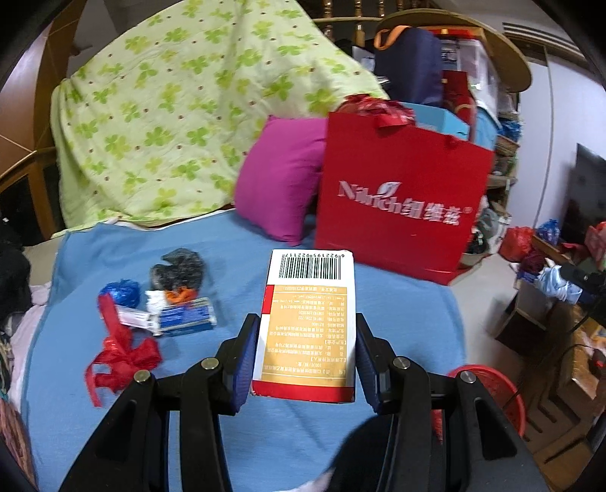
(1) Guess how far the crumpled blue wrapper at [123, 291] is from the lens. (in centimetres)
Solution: Approx. 33.9 centimetres
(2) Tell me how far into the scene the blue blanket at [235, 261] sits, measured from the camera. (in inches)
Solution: Approx. 20.1 inches
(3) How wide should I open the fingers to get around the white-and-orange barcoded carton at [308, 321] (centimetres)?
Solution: Approx. 4.6 centimetres
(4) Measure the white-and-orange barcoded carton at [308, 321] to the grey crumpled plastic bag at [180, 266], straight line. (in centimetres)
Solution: Approx. 39.0 centimetres
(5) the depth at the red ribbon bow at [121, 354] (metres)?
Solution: Approx. 0.240 metres
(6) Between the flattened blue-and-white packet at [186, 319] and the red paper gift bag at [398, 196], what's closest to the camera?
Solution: The flattened blue-and-white packet
